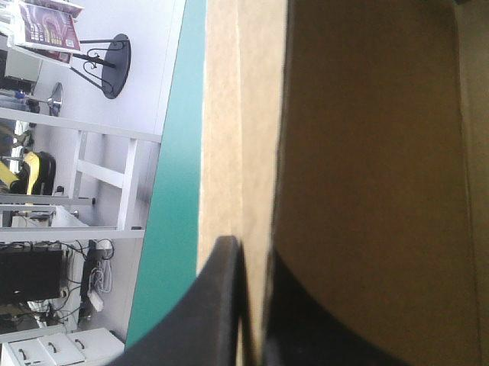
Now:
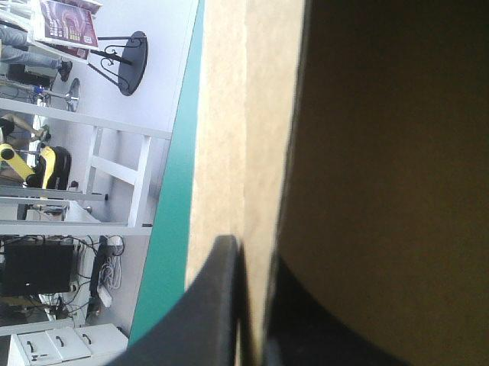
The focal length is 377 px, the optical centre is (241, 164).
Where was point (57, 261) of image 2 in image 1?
[46, 267]
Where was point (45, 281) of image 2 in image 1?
[34, 288]
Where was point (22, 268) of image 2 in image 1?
[10, 276]
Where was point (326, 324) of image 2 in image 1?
on the gripper
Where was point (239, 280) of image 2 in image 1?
on the gripper
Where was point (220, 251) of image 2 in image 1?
on the gripper
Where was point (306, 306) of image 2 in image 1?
on the gripper
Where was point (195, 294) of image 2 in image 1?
on the gripper
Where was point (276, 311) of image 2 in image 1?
on the gripper
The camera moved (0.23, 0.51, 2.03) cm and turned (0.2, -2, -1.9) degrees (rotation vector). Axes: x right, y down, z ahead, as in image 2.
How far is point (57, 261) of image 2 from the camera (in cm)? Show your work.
Match in image 1: (46, 267)
Lens distortion: small
Corrected for the turn = (46, 267) rotated by (-0.2, 2, 1.9) degrees = (59, 260)
Shift in x = 59 - 57 = 2 px, too small to triangulate
Depth ≈ 249.3 cm
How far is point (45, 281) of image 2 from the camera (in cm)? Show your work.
Match in image 1: (34, 288)
Lens distortion: small
Corrected for the turn = (34, 288) rotated by (-0.2, 2, 1.9) degrees = (47, 281)
Shift in x = 47 - 45 = 2 px, too small to triangulate
Depth ≈ 247.6 cm
